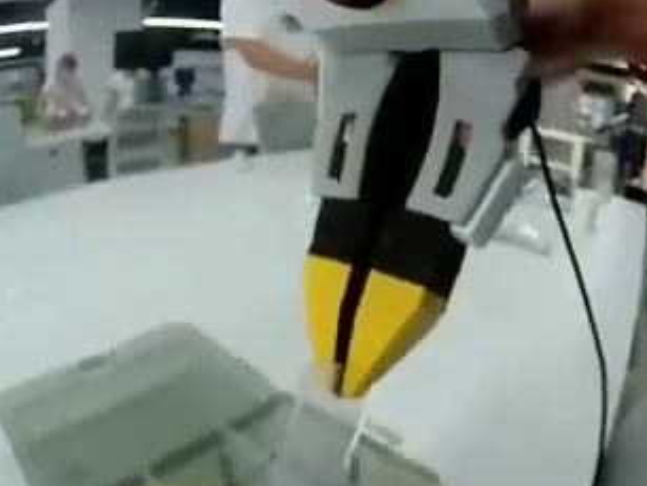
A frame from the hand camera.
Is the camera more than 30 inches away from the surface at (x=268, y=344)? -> Nope.
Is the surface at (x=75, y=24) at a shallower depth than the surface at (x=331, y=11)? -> Nope.
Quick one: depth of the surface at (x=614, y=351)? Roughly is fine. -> 16 inches.
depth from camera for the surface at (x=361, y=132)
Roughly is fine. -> 6 inches.
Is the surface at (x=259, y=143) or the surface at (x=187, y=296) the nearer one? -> The surface at (x=187, y=296).
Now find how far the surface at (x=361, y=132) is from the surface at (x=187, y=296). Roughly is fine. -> 15 inches.
